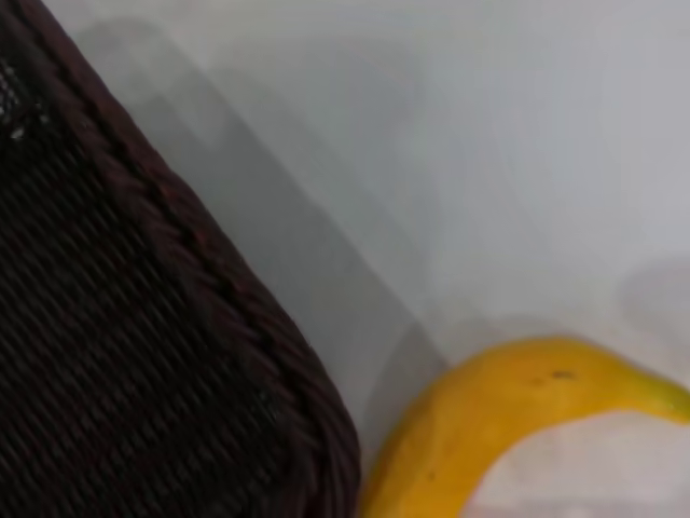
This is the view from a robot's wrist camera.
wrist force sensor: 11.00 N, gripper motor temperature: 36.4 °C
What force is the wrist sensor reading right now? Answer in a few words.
11.00 N
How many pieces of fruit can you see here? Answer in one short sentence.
There is one piece of fruit in view.
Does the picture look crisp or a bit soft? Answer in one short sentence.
The picture looks a bit soft and blurry.
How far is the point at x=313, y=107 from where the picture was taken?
Roughly 0.333 m.
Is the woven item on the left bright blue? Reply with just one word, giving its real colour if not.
Brown
